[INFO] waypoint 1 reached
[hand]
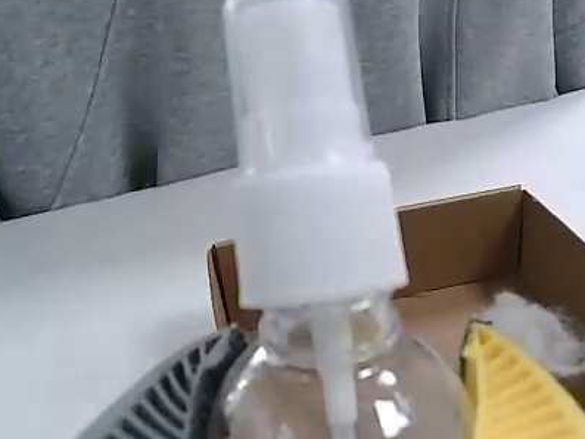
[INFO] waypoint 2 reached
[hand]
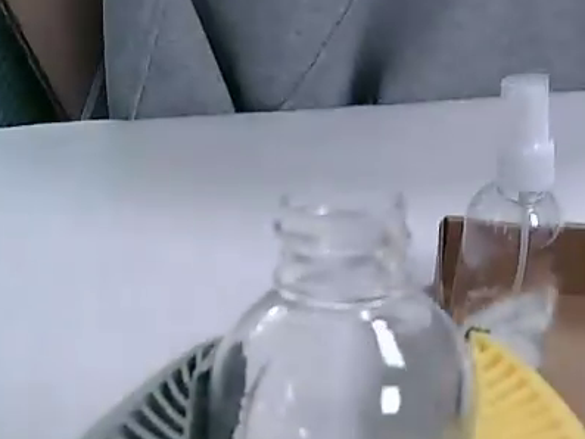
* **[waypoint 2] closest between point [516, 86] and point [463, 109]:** Point [516, 86].
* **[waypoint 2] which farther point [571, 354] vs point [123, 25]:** Point [123, 25].
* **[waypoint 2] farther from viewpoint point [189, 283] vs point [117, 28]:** Point [117, 28].
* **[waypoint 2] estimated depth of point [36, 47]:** 50.3 inches.
